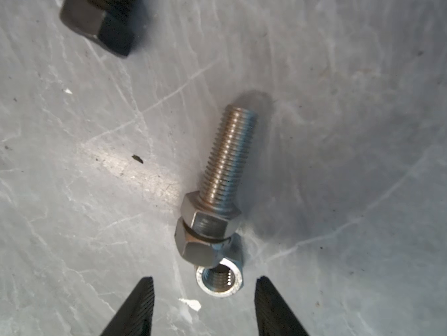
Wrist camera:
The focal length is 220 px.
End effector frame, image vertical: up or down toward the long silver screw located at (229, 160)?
up
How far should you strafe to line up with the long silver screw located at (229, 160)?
right: 1.1cm
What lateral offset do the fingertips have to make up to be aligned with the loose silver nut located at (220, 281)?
right: 0.9cm
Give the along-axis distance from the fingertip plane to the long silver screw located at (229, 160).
1.9cm
